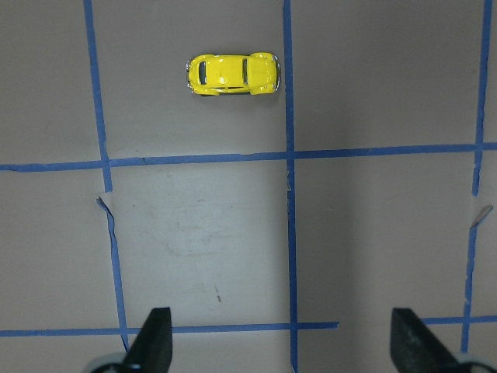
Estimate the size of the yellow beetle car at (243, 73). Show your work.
Physical size ≈ 11.2 cm
Edges: (186, 74), (279, 73)
Size in pixels = √((279 − 186)² + (74 − 73)²) = 93 px
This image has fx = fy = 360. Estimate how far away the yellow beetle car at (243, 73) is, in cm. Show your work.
Depth = focal length × physical size ÷ size in pixels = 360 × 11.2 ÷ 93 = 43.4 cm
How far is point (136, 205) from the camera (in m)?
0.480
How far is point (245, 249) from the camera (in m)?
0.488
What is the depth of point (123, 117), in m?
0.462
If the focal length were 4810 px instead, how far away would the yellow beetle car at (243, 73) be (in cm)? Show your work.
Depth = focal length × physical size ÷ size in pixels = 4810 × 11.2 ÷ 93 = 579.3 cm
